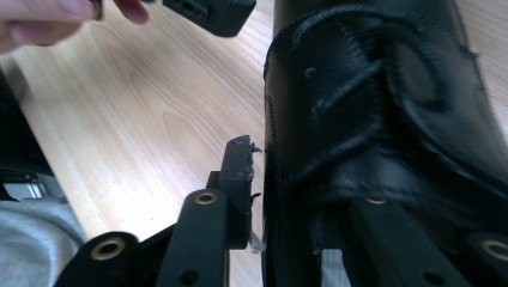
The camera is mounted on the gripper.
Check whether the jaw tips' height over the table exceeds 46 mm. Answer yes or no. Yes.
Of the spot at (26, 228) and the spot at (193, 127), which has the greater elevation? The spot at (26, 228).
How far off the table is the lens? 171 mm.
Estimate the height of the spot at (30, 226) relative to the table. 20 mm.
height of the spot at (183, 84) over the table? 0 mm.
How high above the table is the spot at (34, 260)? 28 mm.
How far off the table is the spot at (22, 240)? 28 mm.
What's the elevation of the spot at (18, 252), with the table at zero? 33 mm.
